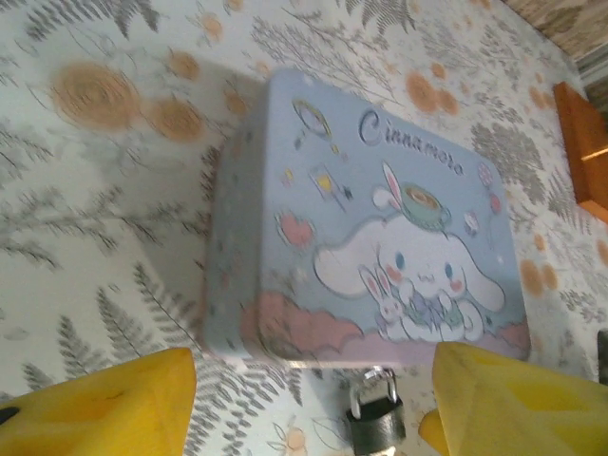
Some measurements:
### From this vantage point, how far off is the tin at pixel (361, 218) in mm? Just the number.
166

### Distance of the padlock at pixel (377, 420) from the lens in mm? Just the number.
199

### From the camera's point of view, is the spot at pixel (520, 31) or the spot at pixel (403, 334) farther away?
spot at pixel (520, 31)

### So how far away from us is the spot at pixel (75, 249) in this picture in mm? Just the number.
168

